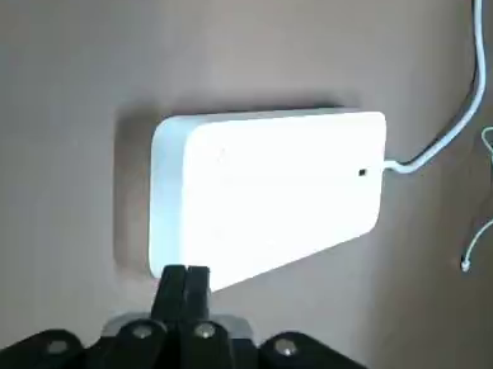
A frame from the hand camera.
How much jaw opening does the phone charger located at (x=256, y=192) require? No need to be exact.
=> 0.09 m
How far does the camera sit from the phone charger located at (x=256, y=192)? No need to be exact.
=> 0.26 m
